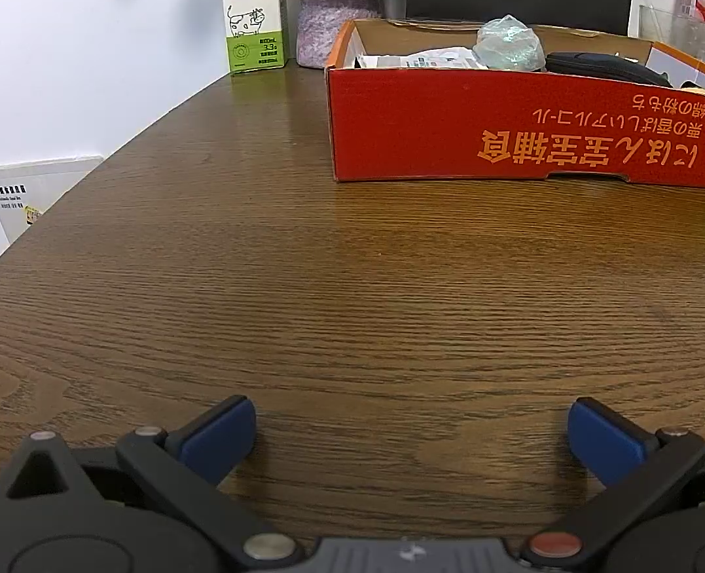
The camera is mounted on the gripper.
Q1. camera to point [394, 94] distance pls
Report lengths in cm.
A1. Looks like 25.3 cm.

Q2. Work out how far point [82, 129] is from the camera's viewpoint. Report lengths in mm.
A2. That's 789 mm.

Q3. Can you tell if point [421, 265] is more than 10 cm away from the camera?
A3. Yes.

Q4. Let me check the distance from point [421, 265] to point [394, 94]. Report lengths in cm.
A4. approx 10.1 cm

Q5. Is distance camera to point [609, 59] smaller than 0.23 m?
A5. No.

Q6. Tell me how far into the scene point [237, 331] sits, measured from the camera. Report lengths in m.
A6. 0.198 m, roughly.

